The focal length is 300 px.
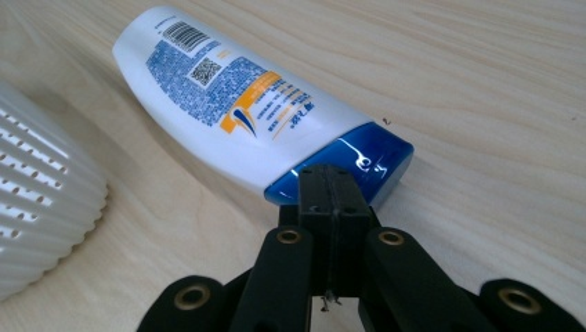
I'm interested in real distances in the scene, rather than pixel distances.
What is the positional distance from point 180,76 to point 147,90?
22 mm

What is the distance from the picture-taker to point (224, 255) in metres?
0.136

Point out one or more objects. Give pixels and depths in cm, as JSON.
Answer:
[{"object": "bottle", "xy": [242, 104], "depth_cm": 13.1}, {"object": "basket", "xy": [35, 201], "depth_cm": 11.6}]

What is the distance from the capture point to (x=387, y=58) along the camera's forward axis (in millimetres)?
176

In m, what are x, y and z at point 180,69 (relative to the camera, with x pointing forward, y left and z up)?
(0.145, 0.054, 0.047)

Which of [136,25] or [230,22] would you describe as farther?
[230,22]

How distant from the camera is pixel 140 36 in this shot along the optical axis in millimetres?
164

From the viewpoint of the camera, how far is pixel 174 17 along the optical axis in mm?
167

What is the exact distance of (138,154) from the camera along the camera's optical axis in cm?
17.1

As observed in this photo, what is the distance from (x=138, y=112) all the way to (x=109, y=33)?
3.66 inches

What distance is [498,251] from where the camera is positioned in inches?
4.75

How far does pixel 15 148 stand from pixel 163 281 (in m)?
0.077

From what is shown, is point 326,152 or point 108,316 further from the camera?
point 108,316

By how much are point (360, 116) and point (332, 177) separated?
4.5 cm

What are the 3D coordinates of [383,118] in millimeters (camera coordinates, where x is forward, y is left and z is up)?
(158, -48, 25)

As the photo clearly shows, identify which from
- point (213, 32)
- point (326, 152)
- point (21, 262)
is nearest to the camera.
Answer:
point (326, 152)

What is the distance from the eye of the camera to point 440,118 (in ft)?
0.501

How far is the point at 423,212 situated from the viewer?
5.20 inches
